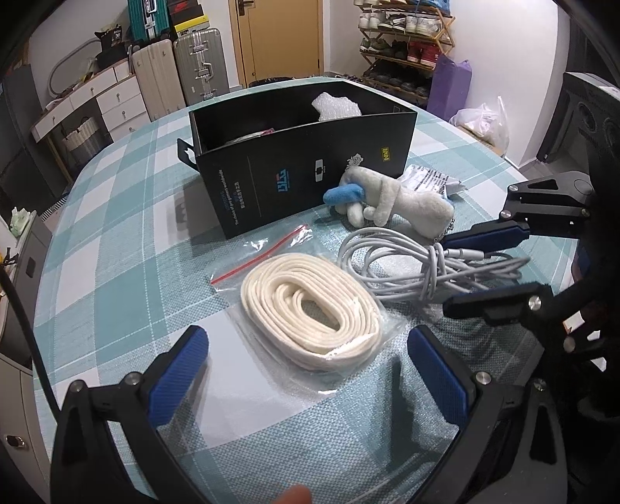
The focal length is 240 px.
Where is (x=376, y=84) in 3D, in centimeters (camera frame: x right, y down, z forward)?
(51.5, -130.4, 139.2)

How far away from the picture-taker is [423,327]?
0.102 m

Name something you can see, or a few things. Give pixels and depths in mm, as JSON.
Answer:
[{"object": "plush toy", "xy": [384, 198], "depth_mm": 155}, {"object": "bench", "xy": [116, 240], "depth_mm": 181}, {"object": "black box", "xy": [306, 171], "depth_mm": 162}]

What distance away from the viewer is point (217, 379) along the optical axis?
11.5cm

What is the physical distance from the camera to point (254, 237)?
176mm

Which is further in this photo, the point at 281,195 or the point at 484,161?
the point at 484,161

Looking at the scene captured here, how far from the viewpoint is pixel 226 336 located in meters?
0.131

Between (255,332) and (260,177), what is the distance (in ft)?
0.320

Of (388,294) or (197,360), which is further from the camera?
(388,294)

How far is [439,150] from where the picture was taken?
0.264 m

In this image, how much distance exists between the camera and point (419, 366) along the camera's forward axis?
0.310 ft

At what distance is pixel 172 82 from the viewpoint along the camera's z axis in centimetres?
114.5

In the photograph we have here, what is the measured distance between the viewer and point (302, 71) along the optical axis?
1.953 meters

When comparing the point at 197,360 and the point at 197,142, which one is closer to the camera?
the point at 197,360

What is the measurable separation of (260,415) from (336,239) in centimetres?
12.7

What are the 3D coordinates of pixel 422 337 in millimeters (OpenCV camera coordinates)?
(52, 36, 95)

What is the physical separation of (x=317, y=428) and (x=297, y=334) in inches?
2.10

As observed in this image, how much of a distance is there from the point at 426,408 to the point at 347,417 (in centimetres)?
4.6
